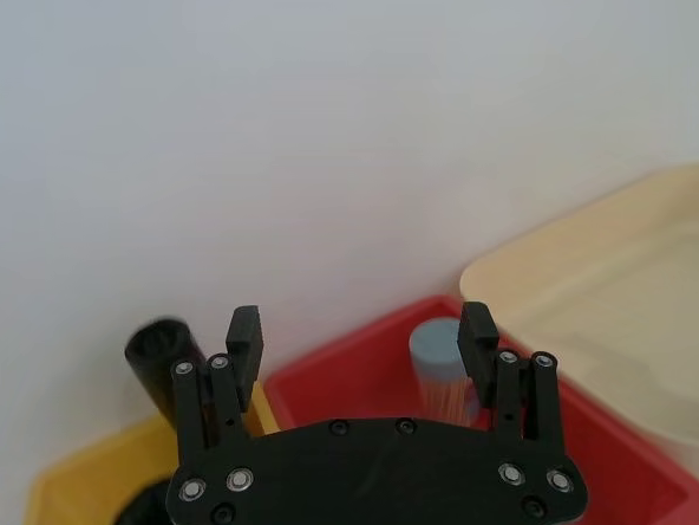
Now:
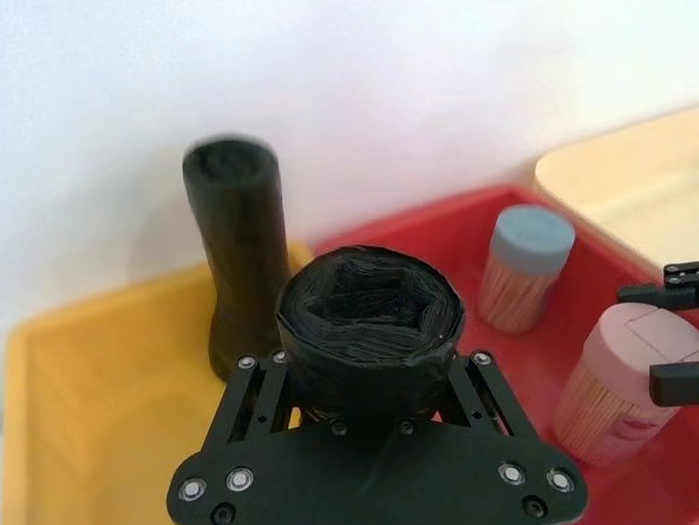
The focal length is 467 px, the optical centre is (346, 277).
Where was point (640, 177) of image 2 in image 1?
[590, 258]
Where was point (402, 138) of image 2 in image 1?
[322, 281]
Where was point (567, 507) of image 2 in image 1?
on the gripper
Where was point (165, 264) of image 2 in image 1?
[145, 410]
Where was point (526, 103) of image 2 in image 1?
[435, 228]
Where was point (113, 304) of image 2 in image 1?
[107, 448]
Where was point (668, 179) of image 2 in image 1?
[625, 252]
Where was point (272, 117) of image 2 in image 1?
[202, 293]
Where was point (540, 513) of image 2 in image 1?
on the gripper
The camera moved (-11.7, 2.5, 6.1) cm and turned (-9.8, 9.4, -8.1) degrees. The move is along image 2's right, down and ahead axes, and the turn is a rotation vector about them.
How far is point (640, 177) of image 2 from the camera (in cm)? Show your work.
Same point in image 1: (590, 258)
Lens distortion: small
With the camera's turn undone = (590, 258) rotated by (9.8, -9.4, 8.1) degrees = (508, 209)
Shift in x = 508 - 640 = -132 px
Pixels from centre = 508 - 346 = 162 px
Depth = (focal length * move right - pixels from centre * move ahead) / shift = (467 * (-11.7) - 162 * 6.1) / (-132) = (-5463.9 - 988.2) / (-132) = -6452.1 / (-132) = 48.9 cm
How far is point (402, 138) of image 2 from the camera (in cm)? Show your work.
Same point in image 1: (322, 281)
Lens distortion: small
With the camera's turn undone = (322, 281) rotated by (9.8, -9.4, 8.1) degrees = (248, 191)
Shift in x = 248 - 402 = -154 px
Pixels from centre = 248 - 346 = -98 px
Depth = (focal length * move right - pixels from centre * move ahead) / shift = (467 * (-11.7) - (-98) * 6.1) / (-154) = (-5463.9 - (-597.8)) / (-154) = -4866.1 / (-154) = 31.6 cm
